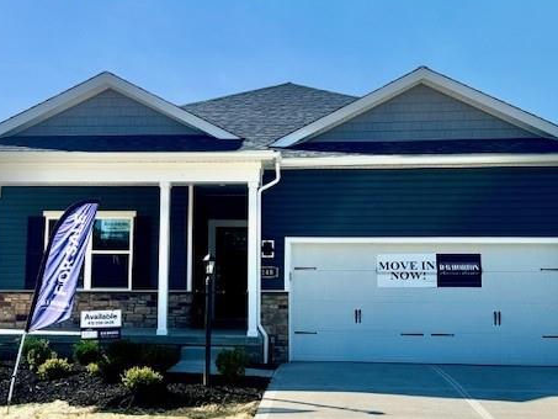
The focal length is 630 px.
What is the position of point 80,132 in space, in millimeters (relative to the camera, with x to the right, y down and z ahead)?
(-4063, -1576, 12902)

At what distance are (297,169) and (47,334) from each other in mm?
5276

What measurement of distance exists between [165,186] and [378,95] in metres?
4.53

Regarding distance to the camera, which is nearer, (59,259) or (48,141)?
(59,259)

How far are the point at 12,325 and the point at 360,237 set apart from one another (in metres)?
7.28

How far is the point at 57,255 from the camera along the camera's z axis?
8.80 meters

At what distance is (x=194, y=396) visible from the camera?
26.1 feet

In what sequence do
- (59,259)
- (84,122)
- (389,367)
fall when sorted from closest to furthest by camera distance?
(59,259) → (389,367) → (84,122)

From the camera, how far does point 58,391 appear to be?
332 inches

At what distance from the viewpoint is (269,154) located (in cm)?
1093

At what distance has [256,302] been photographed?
35.7 feet

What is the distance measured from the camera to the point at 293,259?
1168 centimetres

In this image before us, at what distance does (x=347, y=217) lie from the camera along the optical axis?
38.2 ft

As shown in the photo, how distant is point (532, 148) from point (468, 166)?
1237 millimetres

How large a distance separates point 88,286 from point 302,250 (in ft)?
14.8

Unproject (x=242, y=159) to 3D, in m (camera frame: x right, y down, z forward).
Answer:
(-0.65, -0.87, 10.99)

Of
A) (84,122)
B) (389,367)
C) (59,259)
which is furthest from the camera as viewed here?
(84,122)

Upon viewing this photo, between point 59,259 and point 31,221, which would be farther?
point 31,221

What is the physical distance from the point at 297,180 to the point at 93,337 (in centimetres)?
462

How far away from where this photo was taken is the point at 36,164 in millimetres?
11369

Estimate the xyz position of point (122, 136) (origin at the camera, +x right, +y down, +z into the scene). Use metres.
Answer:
(-3.17, -1.49, 12.77)

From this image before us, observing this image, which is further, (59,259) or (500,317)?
(500,317)

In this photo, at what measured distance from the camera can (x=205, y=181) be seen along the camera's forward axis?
1123cm
